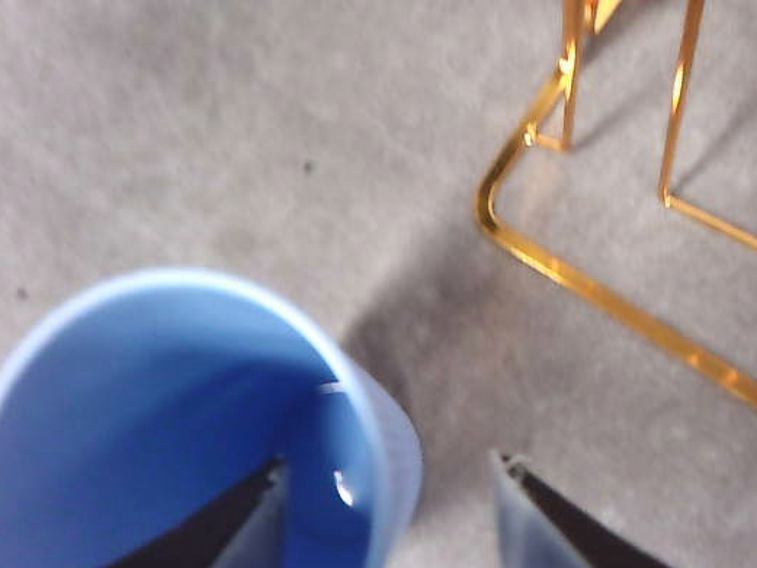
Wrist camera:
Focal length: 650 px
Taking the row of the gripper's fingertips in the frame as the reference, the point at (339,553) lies below it.
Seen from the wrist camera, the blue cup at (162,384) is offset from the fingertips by 5.7 centimeters left.
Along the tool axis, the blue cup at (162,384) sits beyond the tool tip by 2.8 centimeters.
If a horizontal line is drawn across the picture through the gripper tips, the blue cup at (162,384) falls above it.
